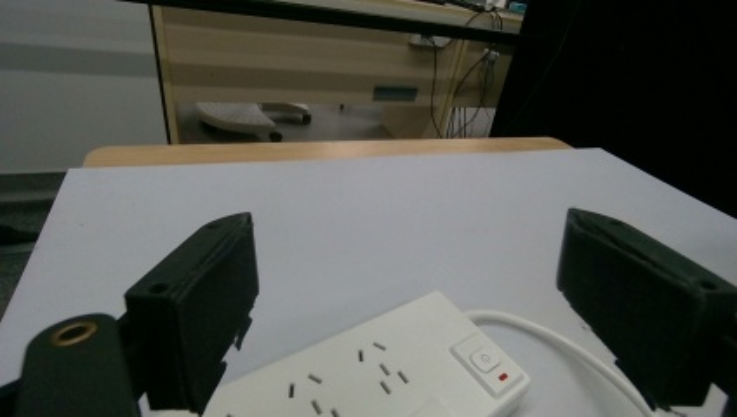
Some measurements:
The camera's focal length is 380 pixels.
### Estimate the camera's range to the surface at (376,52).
Maybe 146cm.

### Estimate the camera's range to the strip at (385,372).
Maybe 21cm.

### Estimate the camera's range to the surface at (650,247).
Maybe 7cm.

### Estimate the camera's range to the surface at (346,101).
Maybe 154cm.

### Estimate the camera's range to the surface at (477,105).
Maybe 176cm.

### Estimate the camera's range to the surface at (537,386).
Maybe 25cm.

